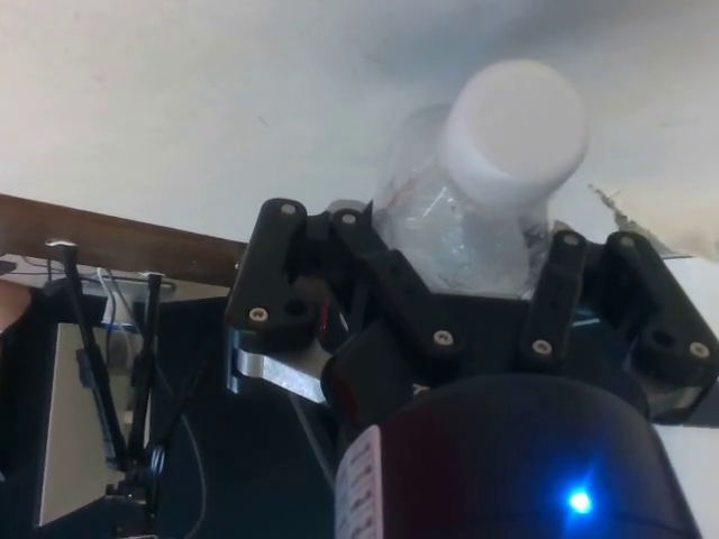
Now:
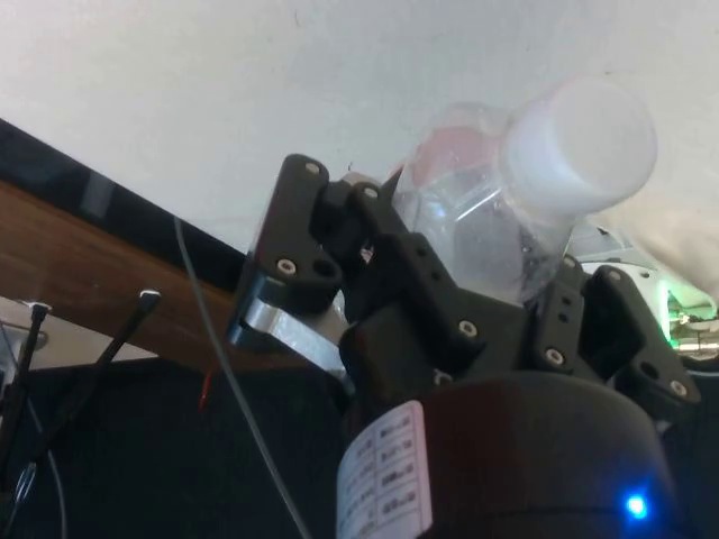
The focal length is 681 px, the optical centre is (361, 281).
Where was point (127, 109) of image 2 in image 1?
[139, 185]
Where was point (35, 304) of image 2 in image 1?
[149, 274]
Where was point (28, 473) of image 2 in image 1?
[159, 452]
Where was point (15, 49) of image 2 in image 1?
[7, 160]
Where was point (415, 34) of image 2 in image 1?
[407, 121]
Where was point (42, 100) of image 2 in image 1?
[57, 185]
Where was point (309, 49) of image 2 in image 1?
[295, 140]
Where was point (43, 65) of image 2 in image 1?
[41, 166]
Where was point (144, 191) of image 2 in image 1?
[191, 228]
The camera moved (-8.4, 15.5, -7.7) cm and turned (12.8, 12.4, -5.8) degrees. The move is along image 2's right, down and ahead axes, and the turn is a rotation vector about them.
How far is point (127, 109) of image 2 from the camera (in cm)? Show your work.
Match in image 1: (139, 185)
Lens distortion: small
Corrected for the turn = (139, 185) rotated by (-12.8, -12.4, 5.8) degrees = (-32, 304)
Shift in y = 304 - 109 = 195 px
Pixels from centre = 304 - 281 = 23 px
Depth = (focal length × move down - pixels from centre × move ahead) / shift = (681 × 15.5 - 23 × (-7.7)) / 195 = (10555.5 - (-177.1)) / 195 = 10732.6 / 195 = 55.0 cm
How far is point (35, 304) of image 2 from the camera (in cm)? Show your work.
Match in image 1: (149, 274)
Lens distortion: small
Corrected for the turn = (149, 274) rotated by (-12.8, -12.4, 5.8) degrees = (-40, 403)
Shift in y = 403 - 304 = 99 px
Pixels from centre = 403 - 281 = 122 px
Depth = (focal length × move down - pixels from centre × move ahead) / shift = (681 × 15.5 - 122 × (-7.7)) / 99 = (10555.5 - (-939.4)) / 99 = 11494.9 / 99 = 116.1 cm
